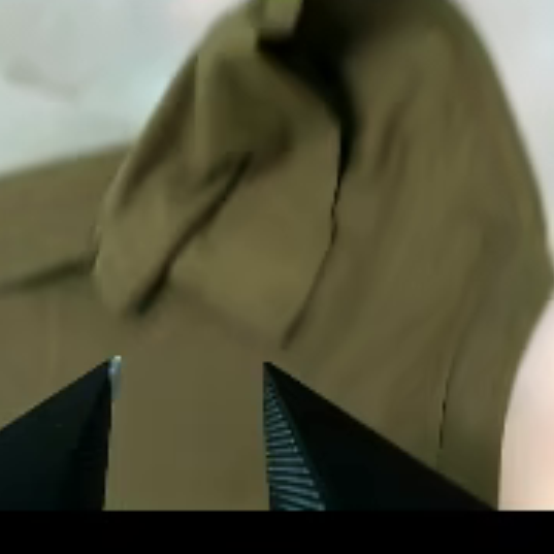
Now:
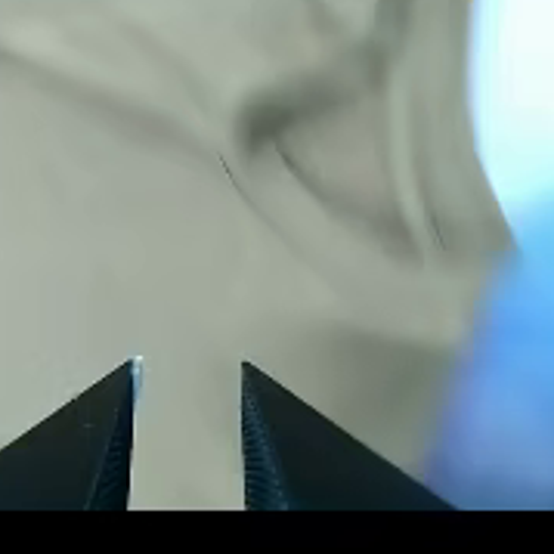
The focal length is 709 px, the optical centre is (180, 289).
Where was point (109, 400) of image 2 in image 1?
on the gripper
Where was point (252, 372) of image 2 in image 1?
on the gripper
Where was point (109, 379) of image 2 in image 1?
on the gripper
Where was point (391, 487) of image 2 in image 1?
on the gripper
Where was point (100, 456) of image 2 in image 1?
on the gripper
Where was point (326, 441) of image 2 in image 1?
on the gripper
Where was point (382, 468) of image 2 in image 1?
on the gripper
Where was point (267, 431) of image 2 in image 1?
on the gripper
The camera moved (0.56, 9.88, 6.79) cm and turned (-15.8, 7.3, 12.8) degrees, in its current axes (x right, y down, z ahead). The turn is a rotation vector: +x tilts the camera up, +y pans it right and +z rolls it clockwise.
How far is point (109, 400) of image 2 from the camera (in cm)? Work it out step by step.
In image 1: it moves with the camera, so can't triangulate
Estimated depth ≈ 14.1 cm
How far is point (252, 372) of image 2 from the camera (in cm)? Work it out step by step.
In image 1: it moves with the camera, so can't triangulate
Estimated depth ≈ 16.1 cm
